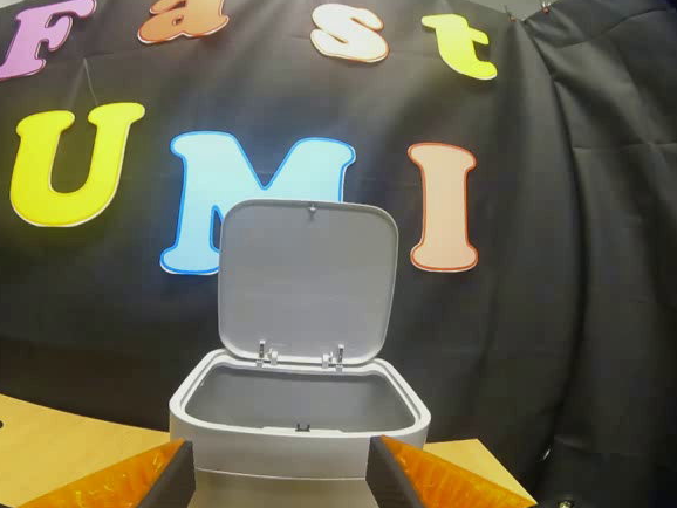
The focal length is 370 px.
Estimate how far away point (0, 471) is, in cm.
38.5
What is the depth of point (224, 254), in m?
0.422
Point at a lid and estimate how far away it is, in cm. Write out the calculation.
Position in the image: (309, 255)
Edges: (218, 276), (392, 286)
Span in pixels = √((392 - 218)² + (286 - 276)²) = 174 px
Physical span ≈ 20.6 cm
Distance = focal length × physical span / span in pixels = 370 × 20.6 / 174 = 43.8 cm
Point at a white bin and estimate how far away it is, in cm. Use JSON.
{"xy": [288, 396], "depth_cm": 44.2}
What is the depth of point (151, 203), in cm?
66.2
